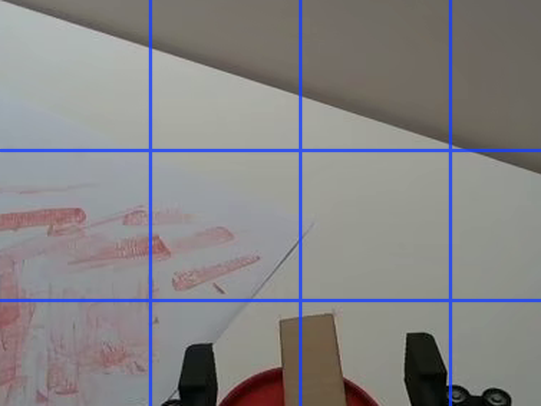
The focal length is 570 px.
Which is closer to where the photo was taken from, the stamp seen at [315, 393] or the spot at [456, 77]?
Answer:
The stamp seen at [315, 393]
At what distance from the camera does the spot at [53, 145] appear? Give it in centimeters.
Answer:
32.4 cm
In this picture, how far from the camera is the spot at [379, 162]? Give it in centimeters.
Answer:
33.0 cm
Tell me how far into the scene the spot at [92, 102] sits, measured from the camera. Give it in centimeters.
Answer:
36.4 cm
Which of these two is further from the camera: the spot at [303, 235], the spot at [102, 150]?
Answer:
The spot at [102, 150]
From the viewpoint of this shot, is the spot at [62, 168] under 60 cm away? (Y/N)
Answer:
Y
